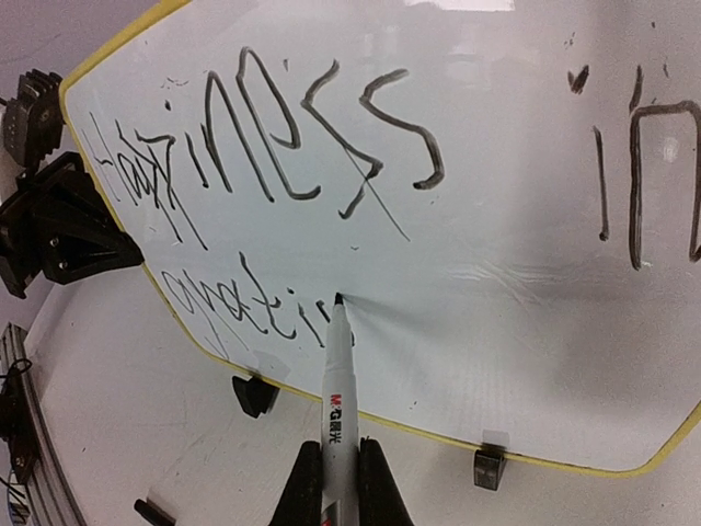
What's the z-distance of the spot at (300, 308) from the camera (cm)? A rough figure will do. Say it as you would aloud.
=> Sixteen centimetres
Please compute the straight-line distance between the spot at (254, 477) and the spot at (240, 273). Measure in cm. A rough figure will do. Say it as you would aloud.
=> Sixteen centimetres
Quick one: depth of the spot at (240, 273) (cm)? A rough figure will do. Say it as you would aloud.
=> Sixteen centimetres
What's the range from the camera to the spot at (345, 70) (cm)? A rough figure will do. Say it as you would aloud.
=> Eight centimetres
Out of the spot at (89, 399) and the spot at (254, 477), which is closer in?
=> The spot at (254, 477)
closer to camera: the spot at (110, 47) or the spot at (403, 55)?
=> The spot at (403, 55)
